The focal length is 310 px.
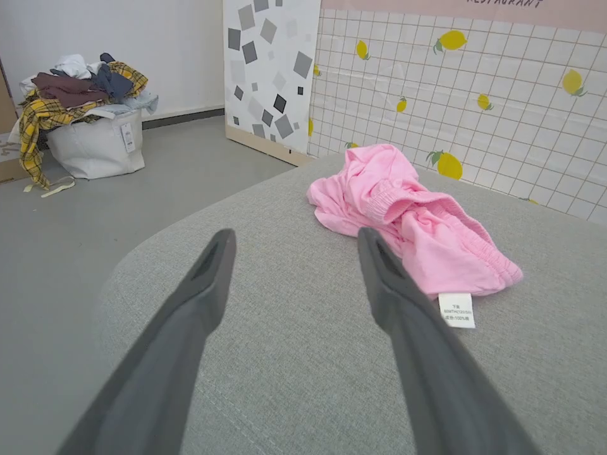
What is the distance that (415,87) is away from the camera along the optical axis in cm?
92.6

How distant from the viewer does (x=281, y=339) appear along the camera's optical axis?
0.245 metres

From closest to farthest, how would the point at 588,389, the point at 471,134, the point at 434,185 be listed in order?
the point at 588,389 → the point at 434,185 → the point at 471,134

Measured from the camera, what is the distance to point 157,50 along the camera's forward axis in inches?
57.29

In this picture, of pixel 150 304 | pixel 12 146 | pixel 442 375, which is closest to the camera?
pixel 442 375

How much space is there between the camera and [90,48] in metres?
1.250

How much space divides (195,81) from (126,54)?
1.283 feet

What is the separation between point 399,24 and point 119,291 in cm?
97.9

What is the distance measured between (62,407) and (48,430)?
0.038 m

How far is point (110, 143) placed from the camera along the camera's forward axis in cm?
108.2

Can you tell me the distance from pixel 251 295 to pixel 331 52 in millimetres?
1005

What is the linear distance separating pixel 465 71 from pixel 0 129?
1.485m

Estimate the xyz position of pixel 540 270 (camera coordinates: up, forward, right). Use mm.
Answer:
(-44, 325, 238)

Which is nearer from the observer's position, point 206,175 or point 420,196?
point 420,196

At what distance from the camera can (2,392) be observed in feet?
1.691

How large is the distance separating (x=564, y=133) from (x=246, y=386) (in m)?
0.926

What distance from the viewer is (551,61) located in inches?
28.43

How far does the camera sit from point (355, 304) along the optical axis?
0.274 meters

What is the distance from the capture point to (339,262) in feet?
1.043

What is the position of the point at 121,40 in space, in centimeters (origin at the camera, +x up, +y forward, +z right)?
(85.5, 132.3, -82.7)

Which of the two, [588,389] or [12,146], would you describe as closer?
[588,389]

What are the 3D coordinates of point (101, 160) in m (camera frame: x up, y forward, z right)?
(0.250, 1.109, -0.758)
